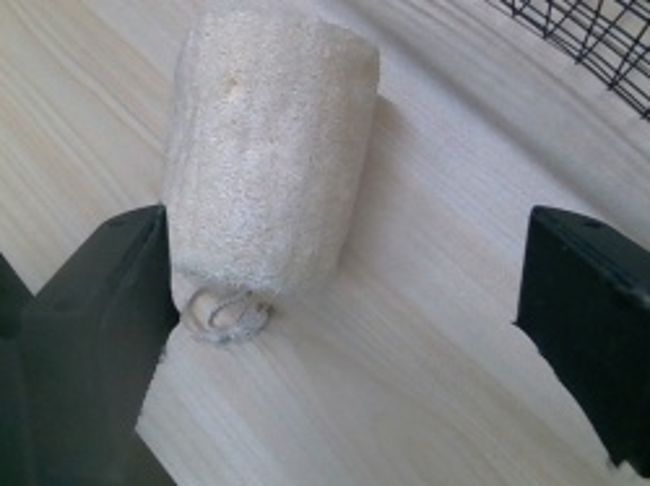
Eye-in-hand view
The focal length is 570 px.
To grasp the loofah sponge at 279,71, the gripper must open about 2.3 inches.
